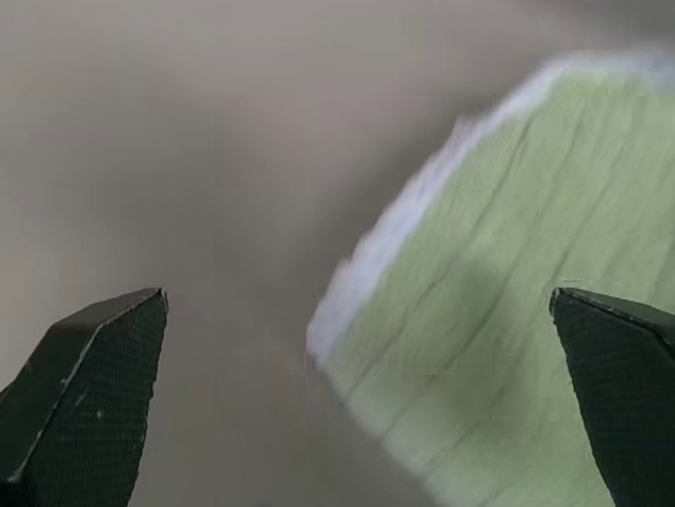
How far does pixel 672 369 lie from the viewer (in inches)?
2.86

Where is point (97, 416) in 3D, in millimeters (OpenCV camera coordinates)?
(-30, 21, 70)

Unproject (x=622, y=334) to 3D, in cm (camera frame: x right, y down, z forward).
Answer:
(4.1, 1.2, 8.4)

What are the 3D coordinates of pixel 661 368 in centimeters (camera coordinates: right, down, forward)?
(4.1, 1.5, 7.5)

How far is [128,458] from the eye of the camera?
0.262 feet

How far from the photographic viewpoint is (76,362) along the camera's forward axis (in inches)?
2.64

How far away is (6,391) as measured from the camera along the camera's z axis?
0.063 m

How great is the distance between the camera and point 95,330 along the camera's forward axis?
73 millimetres

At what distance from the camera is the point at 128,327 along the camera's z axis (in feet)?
0.276

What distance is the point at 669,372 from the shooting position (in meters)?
0.073

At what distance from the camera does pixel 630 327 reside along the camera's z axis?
8.2 cm

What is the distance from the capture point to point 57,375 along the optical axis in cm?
6.5
